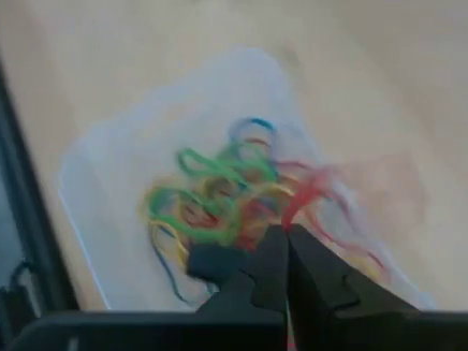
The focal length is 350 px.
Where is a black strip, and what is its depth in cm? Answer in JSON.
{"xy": [49, 280], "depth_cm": 26.0}
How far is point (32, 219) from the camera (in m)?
0.27
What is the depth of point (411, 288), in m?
0.23
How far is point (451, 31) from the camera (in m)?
0.26
